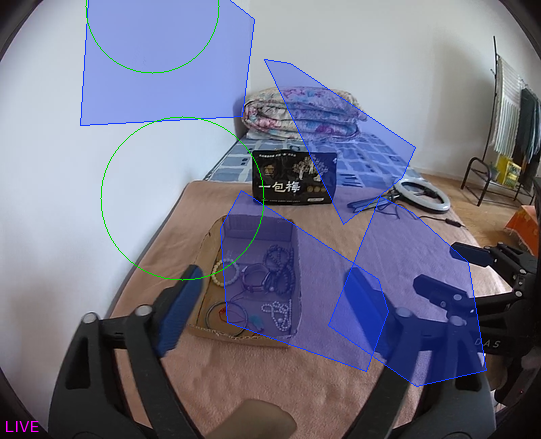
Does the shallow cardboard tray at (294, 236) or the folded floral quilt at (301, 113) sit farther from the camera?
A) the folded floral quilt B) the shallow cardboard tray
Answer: A)
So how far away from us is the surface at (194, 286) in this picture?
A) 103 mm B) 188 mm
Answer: A)
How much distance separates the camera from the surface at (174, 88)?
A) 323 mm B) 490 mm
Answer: B)
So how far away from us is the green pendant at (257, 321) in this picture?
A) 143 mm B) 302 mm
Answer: B)
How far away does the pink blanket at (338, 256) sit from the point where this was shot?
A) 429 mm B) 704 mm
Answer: A)
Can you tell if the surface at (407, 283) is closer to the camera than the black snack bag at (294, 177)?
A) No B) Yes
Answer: B)
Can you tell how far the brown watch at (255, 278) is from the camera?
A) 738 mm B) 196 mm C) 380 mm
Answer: C)
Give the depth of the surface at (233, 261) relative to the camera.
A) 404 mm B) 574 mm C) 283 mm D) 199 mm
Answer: A)
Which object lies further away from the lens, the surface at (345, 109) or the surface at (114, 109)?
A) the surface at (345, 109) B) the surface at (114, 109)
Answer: A)
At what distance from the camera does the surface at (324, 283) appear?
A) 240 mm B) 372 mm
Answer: B)
